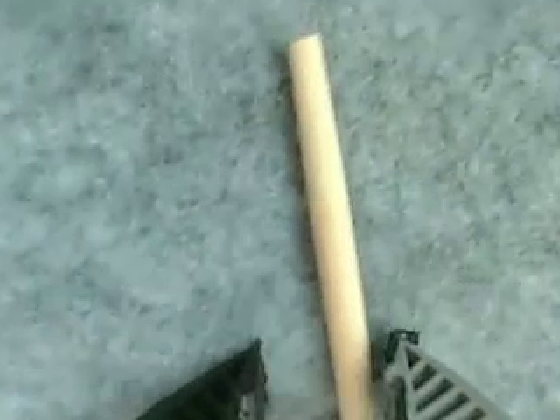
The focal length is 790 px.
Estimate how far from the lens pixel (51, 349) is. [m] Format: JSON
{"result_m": 0.107}

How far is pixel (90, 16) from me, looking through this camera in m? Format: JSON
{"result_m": 0.102}

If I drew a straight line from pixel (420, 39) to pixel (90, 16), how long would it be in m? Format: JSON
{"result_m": 0.044}

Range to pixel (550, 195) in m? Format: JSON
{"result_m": 0.117}

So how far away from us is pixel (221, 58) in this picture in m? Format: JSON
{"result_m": 0.105}

